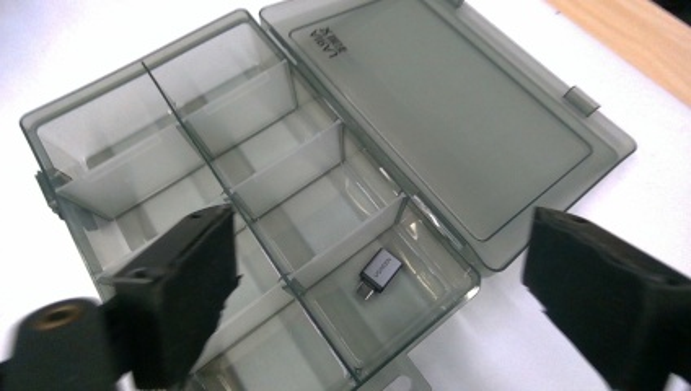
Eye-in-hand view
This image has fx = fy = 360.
Out of the spot at (129, 355) and the spot at (274, 49), which is closer in? Reply in plain English.
Answer: Going with the spot at (129, 355).
distance from the spot at (230, 311) to the spot at (662, 17) in centimetres? Roughly is fine. Reply in plain English.
Answer: Roughly 37 cm in a straight line.
At what distance from the camera does the spot at (662, 17) appear in centimetres? Roughly is fine. Reply in plain English.
Answer: 27 cm.
Need the farther of the spot at (113, 38) and the spot at (85, 181) from the camera. Reply in plain English.
Answer: The spot at (113, 38) is the farther one.
What's the depth of the spot at (230, 311) in this frame in centimetres? Roughly is fine. Reply in plain English.
Answer: Approximately 18 cm.
Estimate depth: the spot at (57, 90). Answer in centimetres. Roughly is fine. Reply in plain English.
Answer: Maybe 23 cm.
